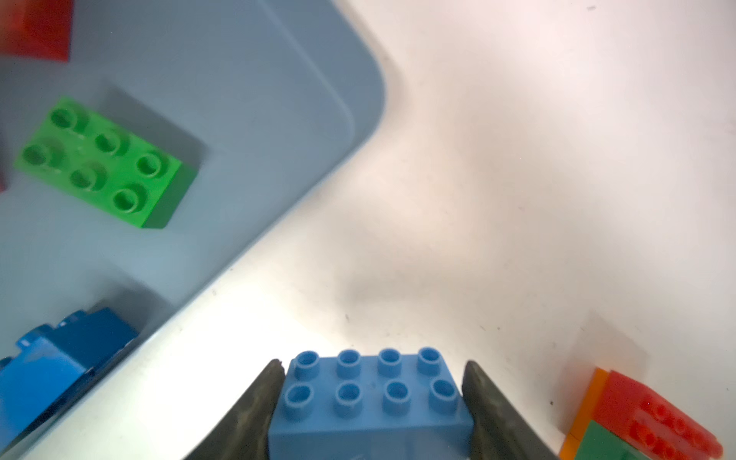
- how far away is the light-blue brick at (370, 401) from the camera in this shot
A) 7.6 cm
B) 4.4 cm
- A
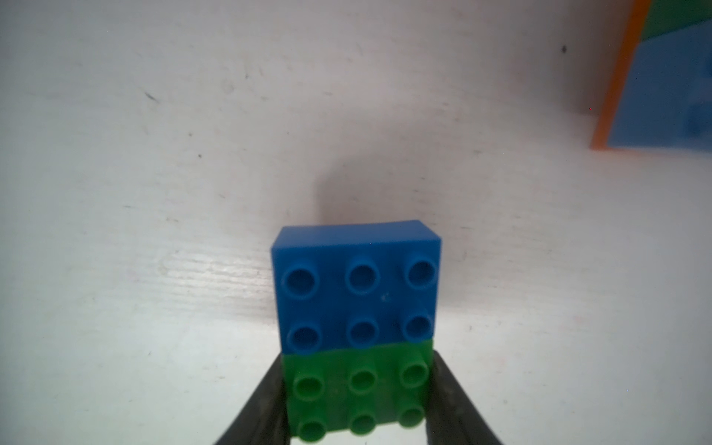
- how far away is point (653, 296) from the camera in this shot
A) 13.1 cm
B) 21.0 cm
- A
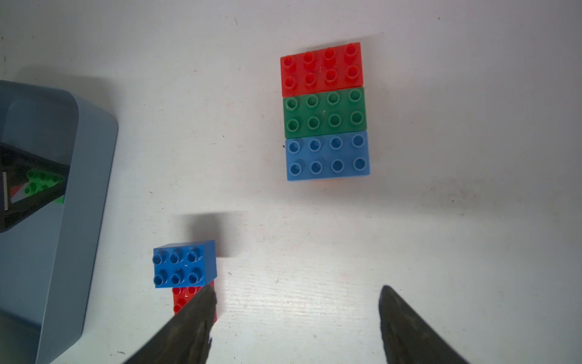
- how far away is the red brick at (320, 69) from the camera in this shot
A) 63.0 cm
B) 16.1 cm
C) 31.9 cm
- B
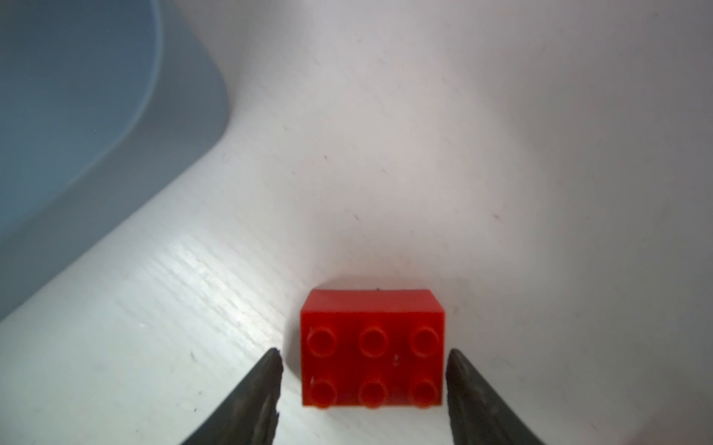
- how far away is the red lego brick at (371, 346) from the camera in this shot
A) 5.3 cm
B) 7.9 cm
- B
